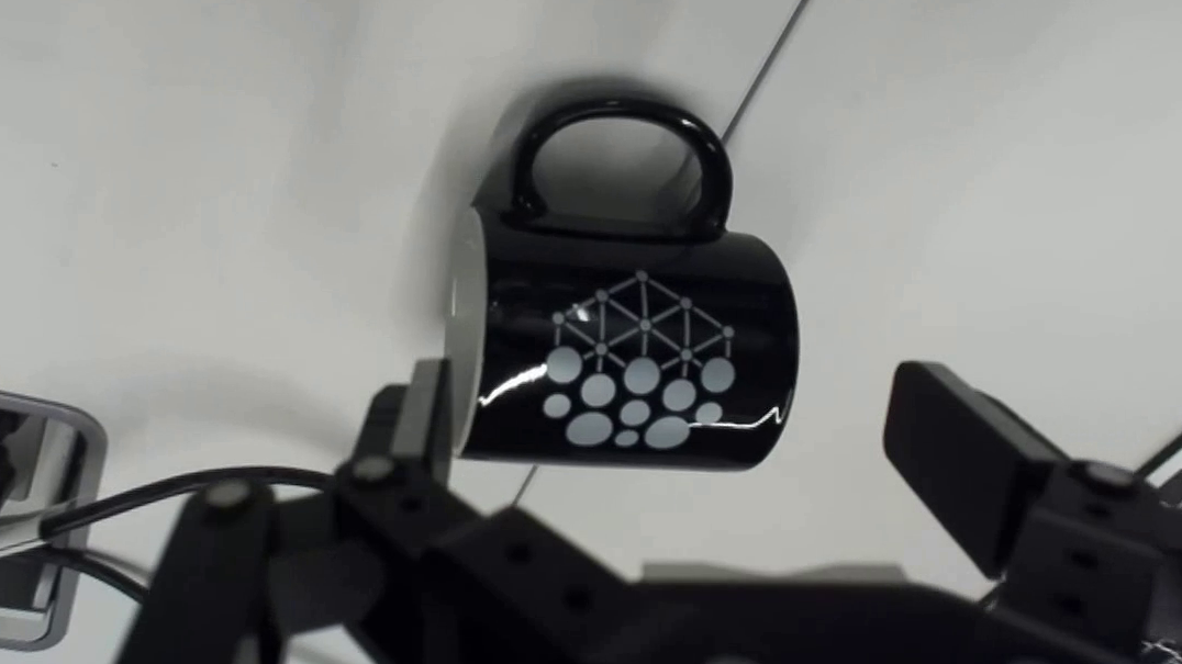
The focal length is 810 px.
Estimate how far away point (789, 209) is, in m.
0.32
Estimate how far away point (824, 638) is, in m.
0.09
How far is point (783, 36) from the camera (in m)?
0.28
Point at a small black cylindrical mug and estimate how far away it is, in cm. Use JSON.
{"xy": [622, 346], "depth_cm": 23.3}
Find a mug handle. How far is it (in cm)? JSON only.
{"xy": [705, 220], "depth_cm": 27.2}
